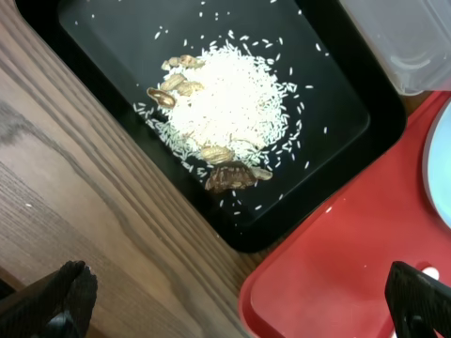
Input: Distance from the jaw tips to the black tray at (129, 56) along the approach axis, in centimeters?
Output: 19.6cm
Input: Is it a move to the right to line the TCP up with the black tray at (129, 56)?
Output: No
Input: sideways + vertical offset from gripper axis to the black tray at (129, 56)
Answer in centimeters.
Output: 9.2cm left and 4.6cm up
